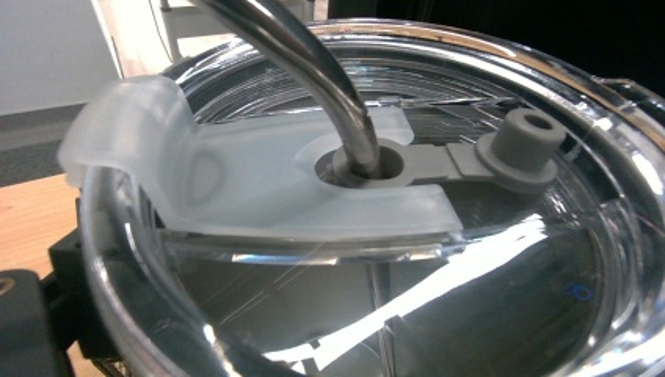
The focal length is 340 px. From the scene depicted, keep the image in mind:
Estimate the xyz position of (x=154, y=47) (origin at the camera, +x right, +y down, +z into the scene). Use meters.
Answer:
(-0.941, -0.743, 1.784)

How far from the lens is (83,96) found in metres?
1.44

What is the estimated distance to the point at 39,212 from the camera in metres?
0.36

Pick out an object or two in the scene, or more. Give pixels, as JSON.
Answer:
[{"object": "bent metal straw", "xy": [314, 71]}, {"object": "clear lid", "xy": [377, 259]}, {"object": "grey rubber plug", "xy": [521, 145]}]

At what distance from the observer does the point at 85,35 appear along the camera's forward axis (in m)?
1.30

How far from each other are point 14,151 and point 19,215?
1.28 meters

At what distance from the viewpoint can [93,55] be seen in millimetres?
1356

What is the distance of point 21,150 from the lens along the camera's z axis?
1.29 meters

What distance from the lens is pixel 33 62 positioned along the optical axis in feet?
4.20

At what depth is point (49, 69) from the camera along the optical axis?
131.7 cm

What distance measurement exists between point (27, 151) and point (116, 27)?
0.76 metres

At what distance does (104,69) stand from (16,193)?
1294 millimetres

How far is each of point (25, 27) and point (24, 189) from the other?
4.102 feet

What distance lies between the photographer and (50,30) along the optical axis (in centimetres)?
124.3

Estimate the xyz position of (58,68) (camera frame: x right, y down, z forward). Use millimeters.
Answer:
(-1078, -474, 1329)
